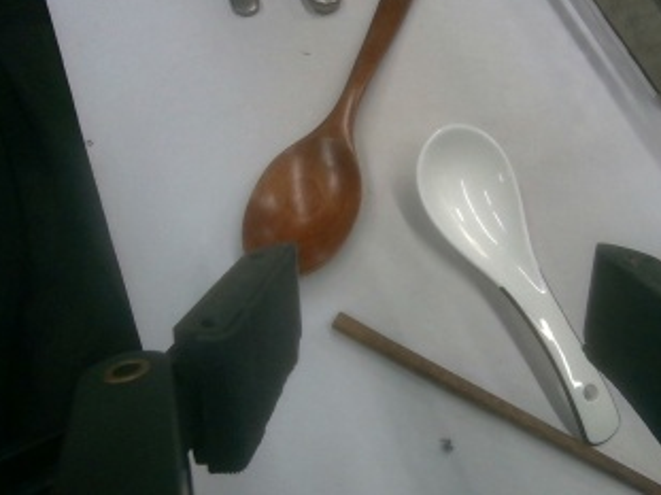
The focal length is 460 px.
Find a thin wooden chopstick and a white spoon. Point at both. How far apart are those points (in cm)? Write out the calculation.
Thin wooden chopstick: pixel (347, 323), depth ≈ 17.3 cm
White spoon: pixel (468, 192), depth ≈ 18.9 cm
Gap across the image ≈ 7.0 cm
Depth gap = 18.9 - 17.3 = 1.6 cm
Total distance = sqrt(gap across the image^2 + depth gap^2) = sqrt(7.0^2 + 1.6^2) = 7.2 cm
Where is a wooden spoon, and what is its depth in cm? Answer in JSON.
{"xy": [302, 207], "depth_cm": 17.1}
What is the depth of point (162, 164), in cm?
19.0
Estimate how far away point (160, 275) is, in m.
0.17
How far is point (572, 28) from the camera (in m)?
0.25
